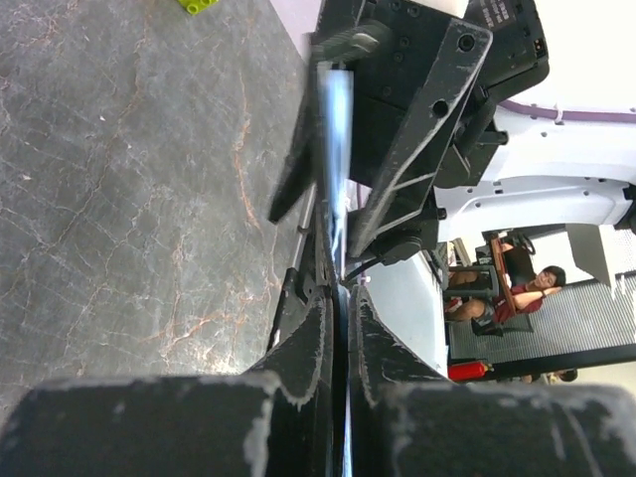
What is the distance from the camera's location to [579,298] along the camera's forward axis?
4113 mm

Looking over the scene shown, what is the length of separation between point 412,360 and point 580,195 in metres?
0.411

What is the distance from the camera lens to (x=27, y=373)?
0.703 feet

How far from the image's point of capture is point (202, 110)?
392mm

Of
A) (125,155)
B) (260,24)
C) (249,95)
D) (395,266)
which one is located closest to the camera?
(125,155)

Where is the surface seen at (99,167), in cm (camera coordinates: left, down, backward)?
(13.8, -4.5, -28.1)

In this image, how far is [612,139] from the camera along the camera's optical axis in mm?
346

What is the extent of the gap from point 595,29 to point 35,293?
709 millimetres

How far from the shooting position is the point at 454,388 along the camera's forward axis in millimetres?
33

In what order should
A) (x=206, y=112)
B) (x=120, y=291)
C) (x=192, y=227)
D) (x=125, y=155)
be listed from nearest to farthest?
(x=120, y=291) < (x=125, y=155) < (x=192, y=227) < (x=206, y=112)

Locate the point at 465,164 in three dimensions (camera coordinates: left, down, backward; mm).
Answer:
(-118, -59, -335)

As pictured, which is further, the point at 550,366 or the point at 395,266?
the point at 550,366

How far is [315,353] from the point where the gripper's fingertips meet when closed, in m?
0.062

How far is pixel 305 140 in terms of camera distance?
0.199m

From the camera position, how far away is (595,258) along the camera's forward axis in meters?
1.010

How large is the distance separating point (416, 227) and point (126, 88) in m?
0.285

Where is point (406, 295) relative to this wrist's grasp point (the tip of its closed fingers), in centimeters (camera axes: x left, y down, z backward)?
(-15.7, 8.7, -64.1)

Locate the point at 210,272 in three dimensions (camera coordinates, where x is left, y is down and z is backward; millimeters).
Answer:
(84, 27, -345)

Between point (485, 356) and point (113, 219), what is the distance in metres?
4.449

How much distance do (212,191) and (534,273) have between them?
3.550 metres

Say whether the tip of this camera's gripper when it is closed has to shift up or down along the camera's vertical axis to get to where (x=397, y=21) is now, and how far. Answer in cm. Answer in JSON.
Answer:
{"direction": "up", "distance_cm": 12.7}

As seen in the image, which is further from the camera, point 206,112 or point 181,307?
point 206,112

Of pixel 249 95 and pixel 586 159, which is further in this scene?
pixel 249 95

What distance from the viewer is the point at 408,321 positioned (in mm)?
758

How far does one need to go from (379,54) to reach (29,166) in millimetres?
197

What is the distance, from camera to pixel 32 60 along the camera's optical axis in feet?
0.852

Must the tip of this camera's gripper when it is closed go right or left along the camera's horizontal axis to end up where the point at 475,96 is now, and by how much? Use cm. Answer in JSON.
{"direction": "right", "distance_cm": 10.5}
